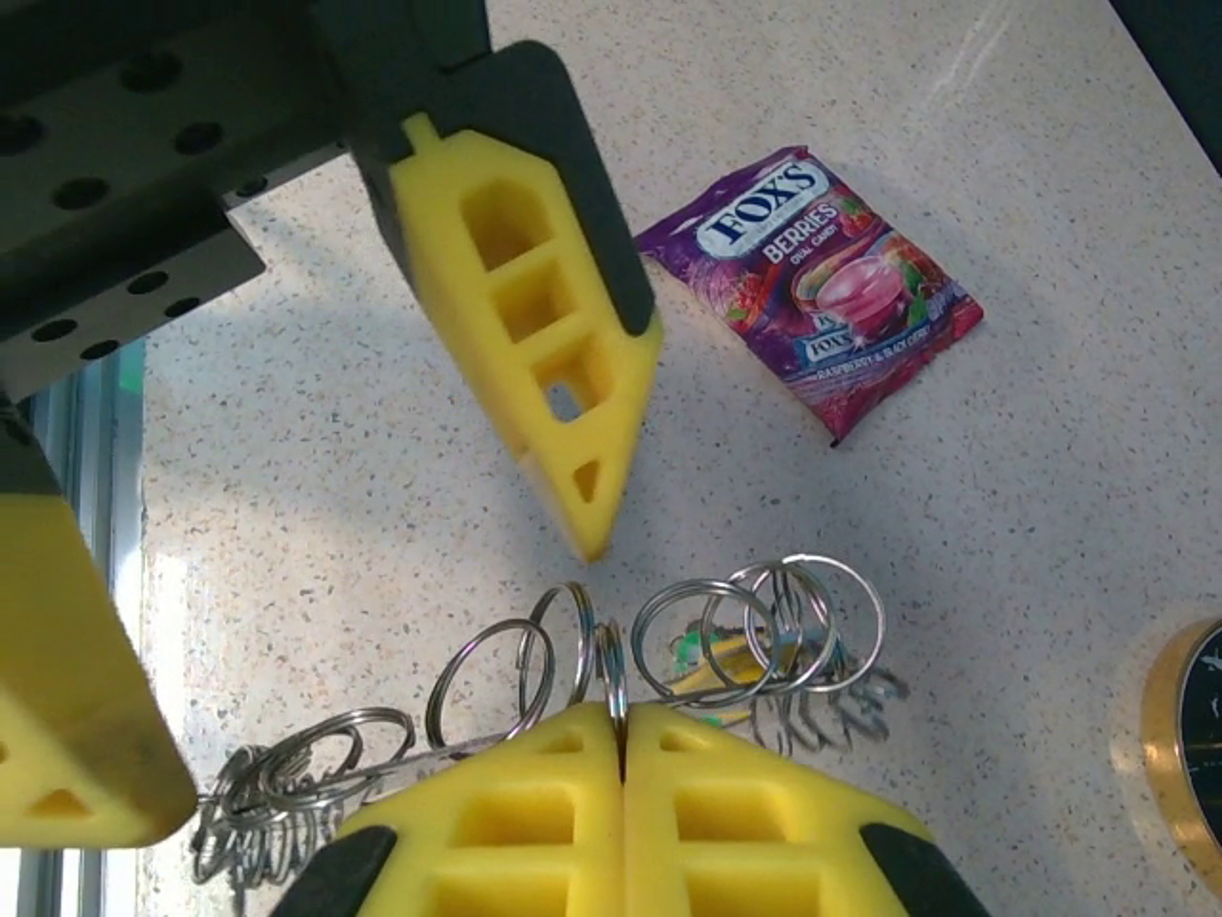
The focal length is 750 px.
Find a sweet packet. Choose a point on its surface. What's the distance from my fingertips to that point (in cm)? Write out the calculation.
Where the fingertips would meet: at (625, 743), depth ≈ 9.3 cm
Sweet packet: at (842, 306), depth ≈ 40.0 cm
Forward = object depth − fingertip depth = 40.0 − 9.3 = 30.7 cm
Right of the fingertips ≈ 12.1 cm
Down from the fingertips ≈ -12.0 cm
Straight-line distance = √(forward² + right² + down²) = √(30.7² + 12.1² + (-12.0)²) = 35.1 cm
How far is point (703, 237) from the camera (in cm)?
41.2
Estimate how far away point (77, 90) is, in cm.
8.0
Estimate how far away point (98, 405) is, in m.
0.351
